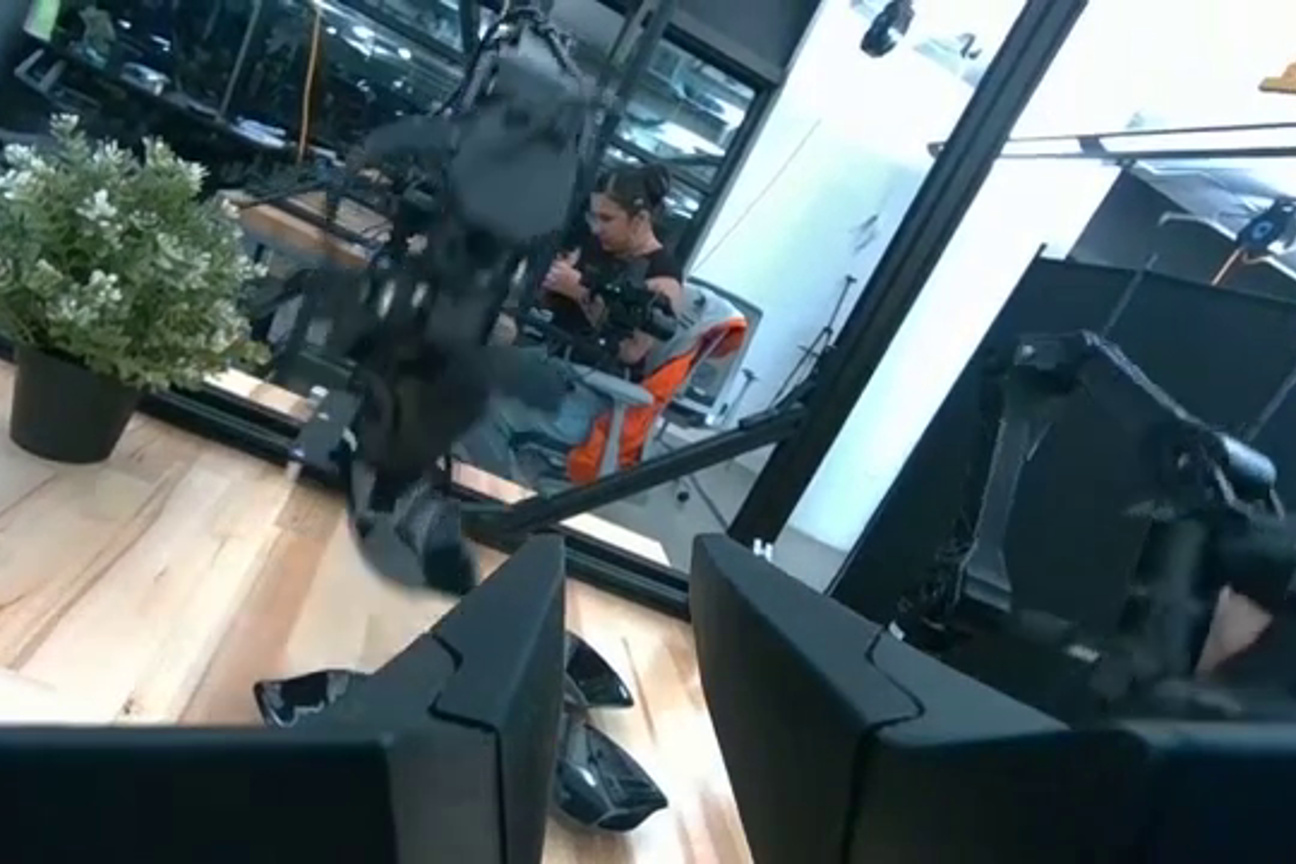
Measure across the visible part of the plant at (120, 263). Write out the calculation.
True size ≈ 13.8 cm
Opposite edges: (29, 344), (197, 197)
Size in the image = sqrt((197 - 29)^2 + (344 - 197)^2) = 223 px
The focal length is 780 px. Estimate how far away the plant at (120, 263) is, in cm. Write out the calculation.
Distance from the camera = focal length * true size / size in the image = 780 * 13.8 / 223 = 48.3 cm
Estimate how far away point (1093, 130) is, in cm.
277.3
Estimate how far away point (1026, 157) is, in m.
3.039
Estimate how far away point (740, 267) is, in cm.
348.7
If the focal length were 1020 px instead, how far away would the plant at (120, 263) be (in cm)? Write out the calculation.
Distance from the camera = focal length * true size / size in the image = 1020 * 13.8 / 223 = 63.1 cm
